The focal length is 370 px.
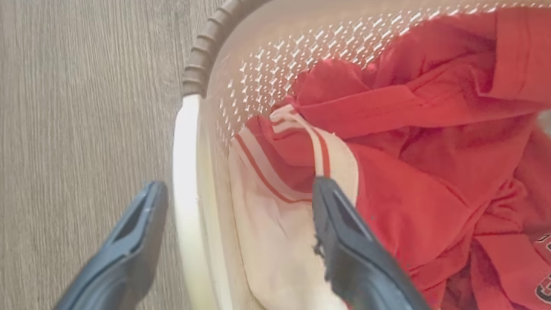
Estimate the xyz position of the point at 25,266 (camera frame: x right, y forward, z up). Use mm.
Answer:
(-209, 289, -94)

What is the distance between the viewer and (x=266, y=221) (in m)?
0.261

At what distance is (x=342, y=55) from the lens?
24.4cm

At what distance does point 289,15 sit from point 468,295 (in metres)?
0.220

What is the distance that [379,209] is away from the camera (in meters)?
0.235

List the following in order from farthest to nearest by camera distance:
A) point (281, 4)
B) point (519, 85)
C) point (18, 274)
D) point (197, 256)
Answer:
point (18, 274) > point (519, 85) > point (281, 4) > point (197, 256)

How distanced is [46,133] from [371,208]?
0.277 meters

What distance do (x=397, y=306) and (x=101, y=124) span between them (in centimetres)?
30.6

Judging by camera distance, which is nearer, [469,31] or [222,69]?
[222,69]

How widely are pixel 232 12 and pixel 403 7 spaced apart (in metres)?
0.110

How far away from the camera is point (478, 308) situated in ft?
0.799

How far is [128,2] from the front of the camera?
1.083 ft

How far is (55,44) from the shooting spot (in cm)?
31.7

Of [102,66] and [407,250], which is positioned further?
[102,66]

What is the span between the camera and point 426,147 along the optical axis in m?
0.254

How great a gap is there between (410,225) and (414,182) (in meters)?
0.028

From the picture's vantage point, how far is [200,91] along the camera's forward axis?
0.161 metres

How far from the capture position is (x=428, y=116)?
0.241 m

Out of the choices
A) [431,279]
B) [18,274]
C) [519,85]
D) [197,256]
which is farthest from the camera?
[18,274]

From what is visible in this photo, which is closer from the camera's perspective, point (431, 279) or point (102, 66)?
point (431, 279)

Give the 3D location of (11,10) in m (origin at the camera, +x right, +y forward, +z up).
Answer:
(-0.250, 0.317, 0.138)

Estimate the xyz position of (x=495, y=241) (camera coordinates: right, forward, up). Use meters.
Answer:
(0.153, 0.263, -0.060)
